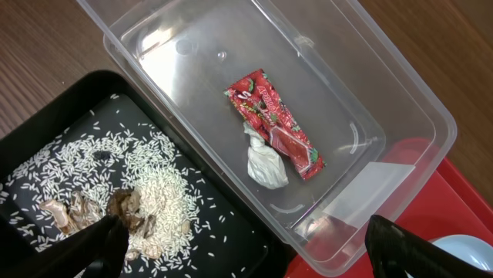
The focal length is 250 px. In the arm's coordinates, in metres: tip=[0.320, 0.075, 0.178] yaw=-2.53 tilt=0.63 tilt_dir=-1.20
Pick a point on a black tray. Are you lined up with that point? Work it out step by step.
Black tray: at (254, 250)
Where the gripper would land if lowered straight down: (216, 194)
Error right in the picture ≈ 0.044 m
Error up in the picture ≈ -0.060 m
Picture right, in the arm's axes = (cos(yaw), sin(yaw)) = (cos(-2.53), sin(-2.53)) = (-0.819, -0.574)
Picture up, in the arm's axes = (-sin(yaw), cos(yaw)) = (0.574, -0.819)
Move = error right × picture right + error up × picture up = 0.044 × (-0.819, -0.574) + (-0.060) × (0.574, -0.819) = (-0.070, 0.024) m
Goal = tip + move = (0.320, 0.075) + (-0.070, 0.024) = (0.250, 0.099) m
Distance to move = √((-0.070)² + 0.024²) = 0.074 m
Lined up (within 0.02 m)? 0.074 ≥ 0.02, so no
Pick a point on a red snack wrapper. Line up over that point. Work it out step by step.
Red snack wrapper: at (252, 93)
Where the gripper would land if lowered straight down: (216, 194)
Error right in the picture ≈ 0.036 m
Error up in the picture ≈ 0.112 m
Picture right, in the arm's axes = (cos(yaw), sin(yaw)) = (cos(-2.53), sin(-2.53)) = (-0.819, -0.574)
Picture up, in the arm's axes = (-sin(yaw), cos(yaw)) = (0.574, -0.819)
Move = error right × picture right + error up × picture up = 0.036 × (-0.819, -0.574) + 0.112 × (0.574, -0.819) = (0.035, -0.112) m
Goal = tip + move = (0.320, 0.075) + (0.035, -0.112) = (0.355, -0.037) m
Distance to move = √(0.035² + (-0.112)²) = 0.117 m
Already lined up (within 0.02 m)? 0.117 ≥ 0.02, so no
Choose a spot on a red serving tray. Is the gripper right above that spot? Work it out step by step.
Red serving tray: at (447, 211)
Where the gripper would land if lowered straight down: (216, 194)
Error right in the picture ≈ 0.305 m
Error up in the picture ≈ -0.022 m
Picture right, in the arm's axes = (cos(yaw), sin(yaw)) = (cos(-2.53), sin(-2.53)) = (-0.819, -0.574)
Picture up, in the arm's axes = (-sin(yaw), cos(yaw)) = (0.574, -0.819)
Move = error right × picture right + error up × picture up = 0.305 × (-0.819, -0.574) + (-0.022) × (0.574, -0.819) = (-0.262, -0.157) m
Goal = tip + move = (0.320, 0.075) + (-0.262, -0.157) = (0.058, -0.082) m
Distance to move = √((-0.262)² + (-0.157)²) = 0.305 m
Lined up (within 0.02 m)? 0.305 ≥ 0.02, so no
